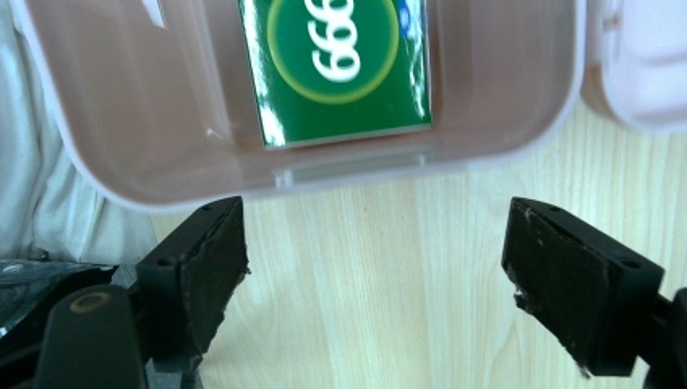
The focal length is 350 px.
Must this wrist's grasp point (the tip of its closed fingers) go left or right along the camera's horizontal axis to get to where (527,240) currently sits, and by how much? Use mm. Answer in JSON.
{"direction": "right", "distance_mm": 36}

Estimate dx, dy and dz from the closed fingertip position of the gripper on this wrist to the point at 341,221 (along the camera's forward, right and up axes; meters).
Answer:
(0.139, -0.010, -0.013)

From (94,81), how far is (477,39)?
8.05 inches

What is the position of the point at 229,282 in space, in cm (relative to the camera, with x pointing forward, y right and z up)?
(8.4, -2.7, -2.1)

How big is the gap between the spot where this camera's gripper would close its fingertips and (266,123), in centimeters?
7.2

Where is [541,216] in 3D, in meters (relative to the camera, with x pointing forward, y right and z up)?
(0.081, 0.046, -0.005)

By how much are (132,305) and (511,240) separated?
0.286 feet

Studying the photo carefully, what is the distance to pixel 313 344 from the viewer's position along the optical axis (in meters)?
0.279

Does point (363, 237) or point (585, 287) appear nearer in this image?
point (585, 287)

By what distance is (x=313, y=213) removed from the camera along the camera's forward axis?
24.9cm

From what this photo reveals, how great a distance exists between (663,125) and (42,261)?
0.454 meters

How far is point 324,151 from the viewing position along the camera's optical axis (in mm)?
162

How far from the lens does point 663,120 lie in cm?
12.1

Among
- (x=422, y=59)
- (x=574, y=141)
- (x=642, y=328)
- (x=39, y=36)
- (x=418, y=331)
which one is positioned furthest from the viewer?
(x=418, y=331)

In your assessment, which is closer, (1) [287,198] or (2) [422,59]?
(2) [422,59]

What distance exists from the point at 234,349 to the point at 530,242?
260 millimetres

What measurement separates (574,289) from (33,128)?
335mm

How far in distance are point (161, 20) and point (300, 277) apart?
0.619ft

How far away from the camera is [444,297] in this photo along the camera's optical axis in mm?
270

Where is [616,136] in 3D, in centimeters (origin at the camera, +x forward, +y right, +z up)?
(24.0, 18.8, 3.9)

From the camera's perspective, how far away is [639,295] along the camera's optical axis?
0.062 m

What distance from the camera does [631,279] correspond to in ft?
0.201

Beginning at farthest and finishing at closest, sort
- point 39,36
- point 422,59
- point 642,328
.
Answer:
point 422,59 → point 39,36 → point 642,328

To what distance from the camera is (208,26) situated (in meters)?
0.215

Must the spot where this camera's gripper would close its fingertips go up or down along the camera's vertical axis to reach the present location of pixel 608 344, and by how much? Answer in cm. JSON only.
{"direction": "down", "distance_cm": 2.2}

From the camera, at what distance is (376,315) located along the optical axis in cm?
27.3

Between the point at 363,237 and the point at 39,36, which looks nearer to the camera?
the point at 39,36
